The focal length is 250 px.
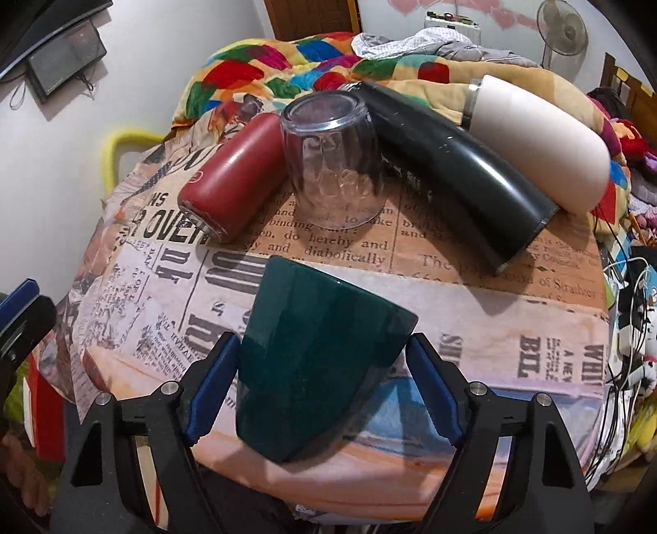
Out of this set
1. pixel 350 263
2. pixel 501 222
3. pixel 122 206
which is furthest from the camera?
pixel 122 206

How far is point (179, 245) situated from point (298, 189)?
13.9cm

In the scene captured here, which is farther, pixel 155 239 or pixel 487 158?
pixel 155 239

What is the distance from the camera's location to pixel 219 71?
0.505 meters

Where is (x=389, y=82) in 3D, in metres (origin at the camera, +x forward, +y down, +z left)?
(0.461, -0.446, -0.162)

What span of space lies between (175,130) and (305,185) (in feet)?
2.626

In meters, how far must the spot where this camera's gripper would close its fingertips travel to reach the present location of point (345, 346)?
0.042

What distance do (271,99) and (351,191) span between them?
0.531m

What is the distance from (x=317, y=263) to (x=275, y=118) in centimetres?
12.6

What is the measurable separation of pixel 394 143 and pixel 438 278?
9.7cm

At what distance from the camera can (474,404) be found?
63mm

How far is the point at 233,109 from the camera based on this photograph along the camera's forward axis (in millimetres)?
411

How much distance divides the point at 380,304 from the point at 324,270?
9.3cm

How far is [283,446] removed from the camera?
0.109 metres

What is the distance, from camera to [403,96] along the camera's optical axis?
16.2 cm

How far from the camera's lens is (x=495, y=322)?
133 mm

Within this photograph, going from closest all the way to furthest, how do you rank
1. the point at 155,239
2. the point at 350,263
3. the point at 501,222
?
the point at 501,222 < the point at 350,263 < the point at 155,239

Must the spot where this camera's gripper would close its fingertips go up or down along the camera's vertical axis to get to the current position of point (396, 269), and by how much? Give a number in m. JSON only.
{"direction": "up", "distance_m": 0.038}

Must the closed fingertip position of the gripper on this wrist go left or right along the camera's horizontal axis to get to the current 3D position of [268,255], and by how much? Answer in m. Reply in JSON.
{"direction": "left", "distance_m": 0.041}

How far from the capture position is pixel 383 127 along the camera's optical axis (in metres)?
0.159

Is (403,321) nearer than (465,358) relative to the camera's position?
Yes

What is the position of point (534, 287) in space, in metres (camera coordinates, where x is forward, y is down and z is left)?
(0.133, 0.011, -0.153)

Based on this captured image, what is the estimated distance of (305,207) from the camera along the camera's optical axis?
0.184 m

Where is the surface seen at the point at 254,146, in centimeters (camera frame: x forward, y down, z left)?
(17.4, -9.7, 5.1)

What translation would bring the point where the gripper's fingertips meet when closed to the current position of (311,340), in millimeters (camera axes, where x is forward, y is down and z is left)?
(-39, -12, 4)

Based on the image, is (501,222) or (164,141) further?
(164,141)

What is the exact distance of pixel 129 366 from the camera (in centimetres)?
17.4
